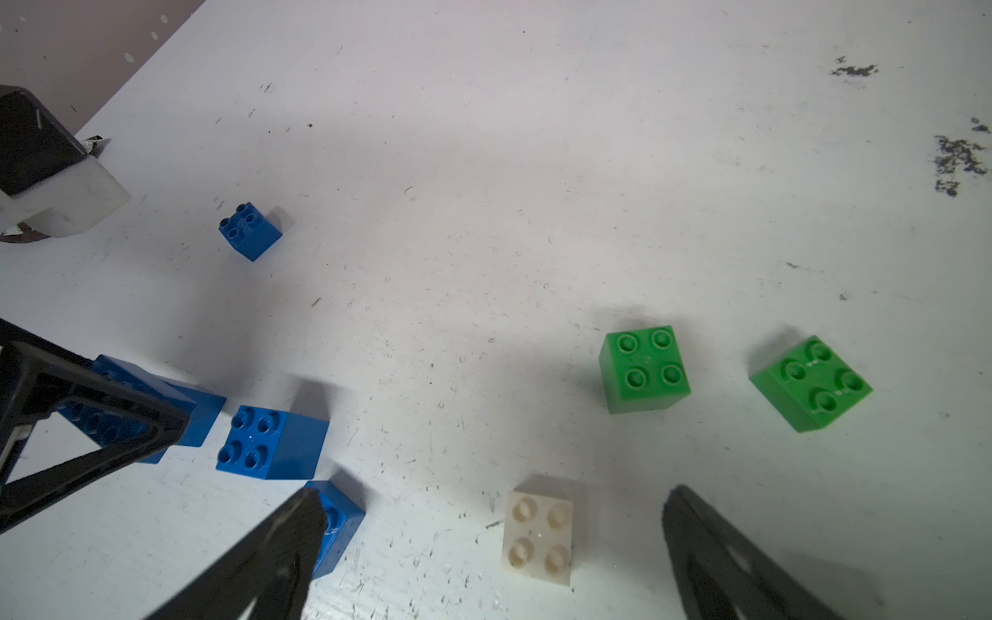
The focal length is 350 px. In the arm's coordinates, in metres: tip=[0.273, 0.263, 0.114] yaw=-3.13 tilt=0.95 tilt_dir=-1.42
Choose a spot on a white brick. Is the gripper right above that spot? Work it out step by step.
White brick: pixel (539, 537)
Spot straight below the gripper: (528, 501)
Gap right in the image ~ 0.005 m
Gap up in the image ~ -0.014 m
Image right, in the arm's axes = (cos(yaw), sin(yaw)) = (cos(-3.13), sin(-3.13)) = (-1.000, -0.012)
Image up, in the arm's axes = (-sin(yaw), cos(yaw)) = (0.012, -1.000)
Move = gap right * image right + gap up * image up = 0.005 * (-1.000, -0.012) + (-0.014) * (0.012, -1.000) = (-0.005, 0.014) m
New position = tip + move = (0.273, 0.263) + (-0.005, 0.014) = (0.268, 0.277) m
Distance to move = sqrt((-0.005)**2 + 0.014**2) = 0.015 m
Lined up (within 0.02 m)? 0.015 < 0.02, so yes
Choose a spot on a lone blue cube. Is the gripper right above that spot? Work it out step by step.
Lone blue cube: pixel (249, 231)
Spot straight below the gripper: (528, 501)
Gap right in the image ~ -0.213 m
Gap up in the image ~ 0.173 m
Image right, in the arm's axes = (cos(yaw), sin(yaw)) = (cos(-3.13), sin(-3.13)) = (-1.000, -0.012)
Image up, in the arm's axes = (-sin(yaw), cos(yaw)) = (0.012, -1.000)
Move = gap right * image right + gap up * image up = -0.213 * (-1.000, -0.012) + 0.173 * (0.012, -1.000) = (0.215, -0.170) m
New position = tip + move = (0.273, 0.263) + (0.215, -0.170) = (0.488, 0.093) m
Distance to move = sqrt(0.215**2 + (-0.170)**2) = 0.274 m
Lined up (within 0.02 m)? 0.274 >= 0.02, so no
